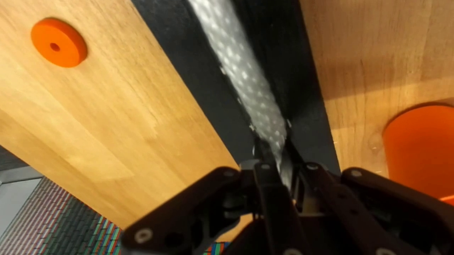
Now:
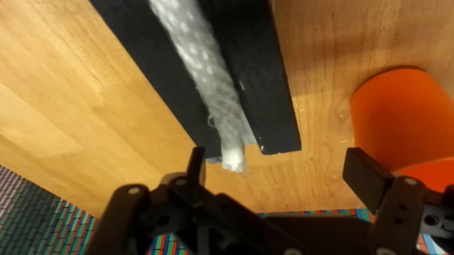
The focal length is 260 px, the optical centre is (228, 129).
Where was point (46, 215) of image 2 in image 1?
[85, 235]
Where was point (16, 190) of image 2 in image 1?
[60, 211]
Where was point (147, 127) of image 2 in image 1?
[191, 156]
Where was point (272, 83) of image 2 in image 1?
[310, 124]
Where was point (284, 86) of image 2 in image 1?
[321, 126]
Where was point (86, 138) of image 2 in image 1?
[137, 166]
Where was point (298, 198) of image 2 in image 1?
hidden
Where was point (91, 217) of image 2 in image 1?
hidden
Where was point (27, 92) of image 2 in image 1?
[95, 127]
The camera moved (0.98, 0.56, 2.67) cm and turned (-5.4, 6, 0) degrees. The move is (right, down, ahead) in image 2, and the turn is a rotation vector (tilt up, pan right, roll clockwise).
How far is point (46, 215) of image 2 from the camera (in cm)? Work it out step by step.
In image 1: (85, 235)
Lens distortion: small
Without the rotation = (85, 235) rotated by (5.4, -6, 0) degrees = (53, 213)
Parallax in x = 53 − 46 = 7 px, too small to triangulate
Estimated depth ≈ 98.8 cm
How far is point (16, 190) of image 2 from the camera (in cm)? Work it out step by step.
In image 1: (60, 211)
Lens distortion: small
Without the rotation = (60, 211) rotated by (5.4, -6, 0) degrees = (24, 190)
Parallax in x = 24 − 16 = 8 px, too small to triangulate
Estimated depth ≈ 114.7 cm
